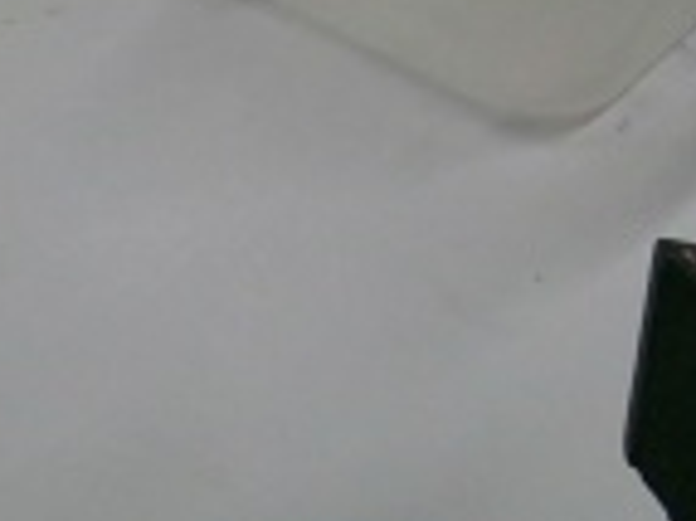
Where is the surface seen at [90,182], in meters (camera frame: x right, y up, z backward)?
(-0.062, 0.019, -0.245)

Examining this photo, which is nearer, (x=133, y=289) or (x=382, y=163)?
(x=133, y=289)

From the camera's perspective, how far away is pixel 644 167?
252mm

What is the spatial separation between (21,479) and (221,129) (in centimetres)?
10.4

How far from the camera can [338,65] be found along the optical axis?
0.904 feet

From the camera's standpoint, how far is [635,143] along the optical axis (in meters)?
0.26

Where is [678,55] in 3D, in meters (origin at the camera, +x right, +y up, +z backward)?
(0.081, 0.051, -0.281)

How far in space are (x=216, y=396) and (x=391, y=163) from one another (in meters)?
0.07

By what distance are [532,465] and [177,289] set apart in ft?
0.26

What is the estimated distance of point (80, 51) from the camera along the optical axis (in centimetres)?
27.9

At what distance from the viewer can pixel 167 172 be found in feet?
0.81

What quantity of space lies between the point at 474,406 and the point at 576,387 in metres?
0.02

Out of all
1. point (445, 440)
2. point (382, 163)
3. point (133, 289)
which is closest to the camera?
point (445, 440)

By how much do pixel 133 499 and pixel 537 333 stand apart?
0.09m

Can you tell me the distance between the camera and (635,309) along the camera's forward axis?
0.23m

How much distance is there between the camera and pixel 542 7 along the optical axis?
0.23 m

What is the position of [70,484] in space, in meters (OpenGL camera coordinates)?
(-0.052, -0.042, -0.192)

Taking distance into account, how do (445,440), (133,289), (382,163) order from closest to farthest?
1. (445,440)
2. (133,289)
3. (382,163)

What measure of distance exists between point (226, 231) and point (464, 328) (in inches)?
2.22

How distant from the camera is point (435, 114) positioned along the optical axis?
10.38 inches

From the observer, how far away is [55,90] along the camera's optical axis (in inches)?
10.54

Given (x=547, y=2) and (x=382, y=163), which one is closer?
(x=547, y=2)

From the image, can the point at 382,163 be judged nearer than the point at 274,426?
No
